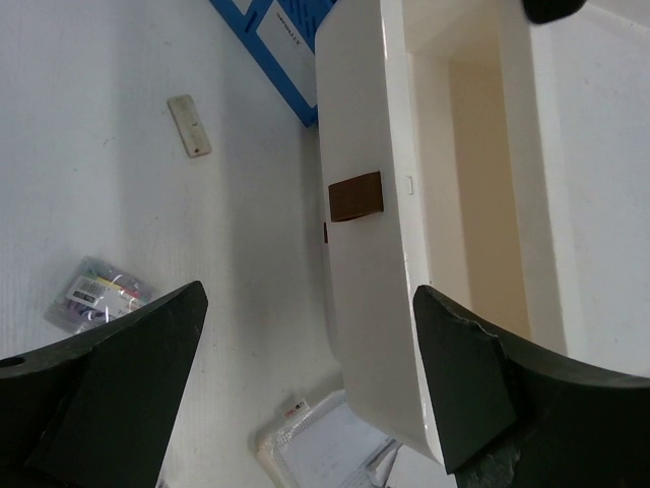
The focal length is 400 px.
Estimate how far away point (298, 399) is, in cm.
39.0
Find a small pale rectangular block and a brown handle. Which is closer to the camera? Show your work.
Small pale rectangular block: pixel (181, 106), depth ≈ 35.4 cm
Brown handle: pixel (358, 197), depth ≈ 20.3 cm
Comparison: 20.3 < 35.4
Answer: brown handle
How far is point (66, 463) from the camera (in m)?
0.07
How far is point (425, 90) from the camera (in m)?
0.29
